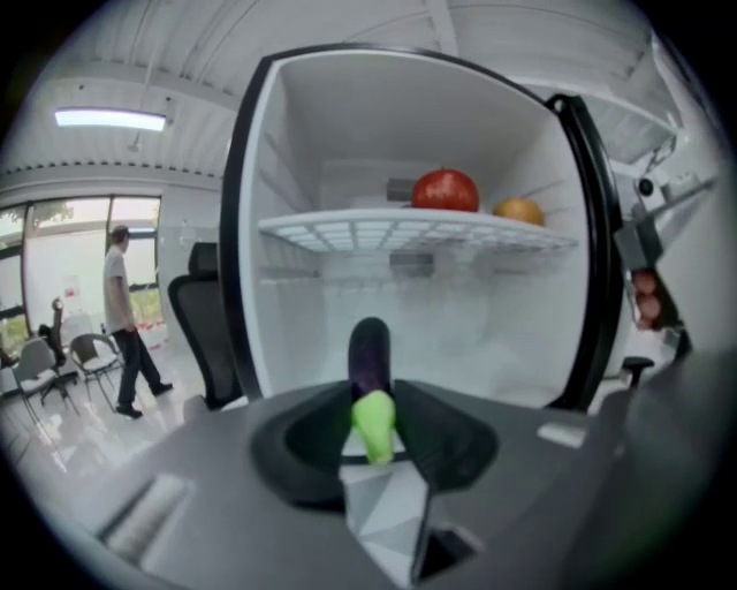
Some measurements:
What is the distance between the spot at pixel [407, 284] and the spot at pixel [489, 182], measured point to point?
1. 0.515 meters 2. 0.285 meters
2.
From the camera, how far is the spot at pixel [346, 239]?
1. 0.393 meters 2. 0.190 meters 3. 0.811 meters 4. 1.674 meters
2.
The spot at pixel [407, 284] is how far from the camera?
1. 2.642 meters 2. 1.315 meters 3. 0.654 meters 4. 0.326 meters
4.
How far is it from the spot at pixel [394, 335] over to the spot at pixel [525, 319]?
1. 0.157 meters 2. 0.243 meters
2.
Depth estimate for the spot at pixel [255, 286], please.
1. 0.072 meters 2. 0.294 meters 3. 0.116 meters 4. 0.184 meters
3.
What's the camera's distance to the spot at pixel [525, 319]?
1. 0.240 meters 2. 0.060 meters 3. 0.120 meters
1.
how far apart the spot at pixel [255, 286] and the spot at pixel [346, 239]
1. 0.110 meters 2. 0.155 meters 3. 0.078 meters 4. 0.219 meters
1.
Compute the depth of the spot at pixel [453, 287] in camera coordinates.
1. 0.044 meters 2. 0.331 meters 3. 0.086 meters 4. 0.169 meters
2.
